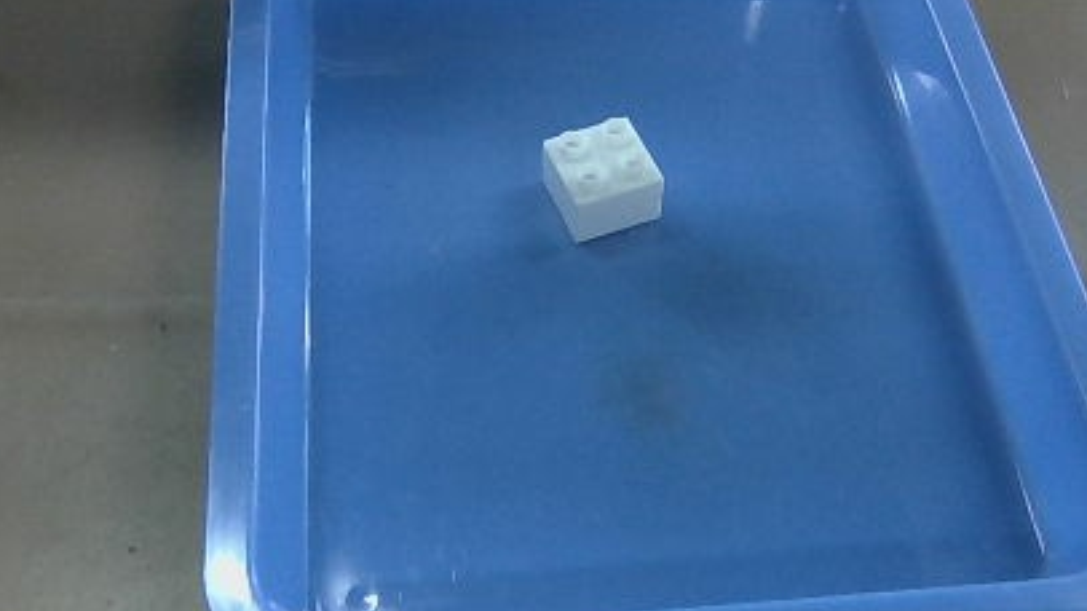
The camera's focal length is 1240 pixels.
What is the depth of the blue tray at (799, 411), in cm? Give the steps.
Actual size: about 26.2 cm
Opposite edges: (220, 293), (1055, 224)
Size in pixels = sqrt((1055 - 220)^2 + (293 - 224)^2) = 838 px
Distance = focal length * actual size / size in pixels = 1240 * 26.2 / 838 = 38.8 cm
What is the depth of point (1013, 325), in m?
0.388
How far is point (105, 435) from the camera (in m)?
0.387
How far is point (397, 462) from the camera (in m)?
0.381
